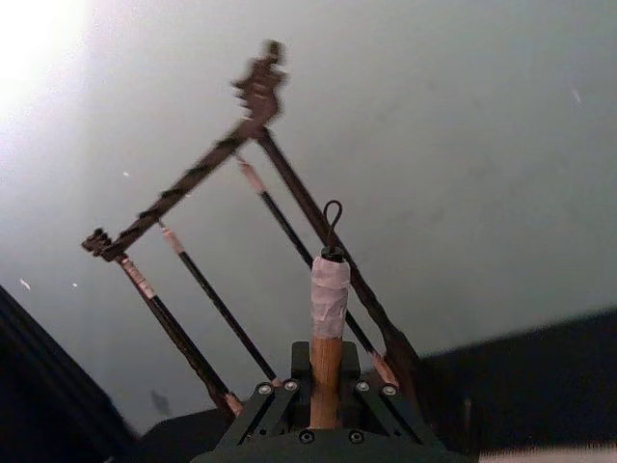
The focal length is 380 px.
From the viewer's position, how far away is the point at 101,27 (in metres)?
0.499

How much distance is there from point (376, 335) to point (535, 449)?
0.241 m

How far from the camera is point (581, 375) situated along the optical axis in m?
0.334

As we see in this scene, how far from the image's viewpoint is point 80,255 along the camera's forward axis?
2.467 ft

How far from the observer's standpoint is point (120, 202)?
632 millimetres

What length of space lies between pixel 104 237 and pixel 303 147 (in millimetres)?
251

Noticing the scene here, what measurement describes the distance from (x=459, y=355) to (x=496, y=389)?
83 millimetres

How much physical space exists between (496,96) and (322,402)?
12.81 inches

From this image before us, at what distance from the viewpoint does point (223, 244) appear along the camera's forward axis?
0.576 metres

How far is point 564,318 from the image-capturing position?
40.4 cm

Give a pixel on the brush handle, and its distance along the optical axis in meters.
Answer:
(327, 379), 0.146 meters

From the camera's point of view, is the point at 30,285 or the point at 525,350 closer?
the point at 525,350

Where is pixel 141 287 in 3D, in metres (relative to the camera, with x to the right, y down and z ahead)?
(-0.182, 0.062, 0.416)

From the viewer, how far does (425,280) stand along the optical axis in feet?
1.501

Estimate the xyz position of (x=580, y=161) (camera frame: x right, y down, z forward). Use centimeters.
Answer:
(25.0, -6.4, 34.2)

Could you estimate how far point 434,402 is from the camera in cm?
30.9

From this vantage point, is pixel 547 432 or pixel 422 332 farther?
pixel 422 332

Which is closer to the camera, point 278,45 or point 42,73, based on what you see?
point 278,45
